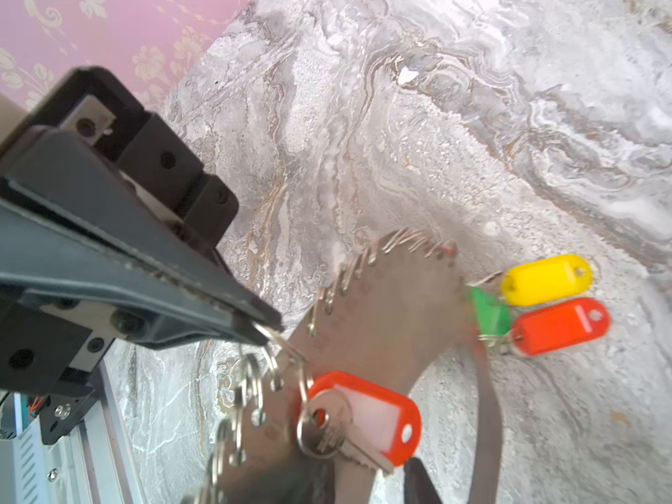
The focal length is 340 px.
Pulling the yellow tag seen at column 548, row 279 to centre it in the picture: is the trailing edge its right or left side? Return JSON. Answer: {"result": "right"}
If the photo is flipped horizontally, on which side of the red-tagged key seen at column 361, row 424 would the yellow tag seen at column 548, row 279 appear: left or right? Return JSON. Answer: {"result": "left"}
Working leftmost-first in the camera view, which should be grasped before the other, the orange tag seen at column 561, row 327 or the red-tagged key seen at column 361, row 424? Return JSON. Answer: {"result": "the red-tagged key"}
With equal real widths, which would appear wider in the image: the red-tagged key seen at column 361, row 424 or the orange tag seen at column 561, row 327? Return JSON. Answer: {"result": "the red-tagged key"}
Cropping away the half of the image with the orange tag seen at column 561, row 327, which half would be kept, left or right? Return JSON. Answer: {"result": "left"}
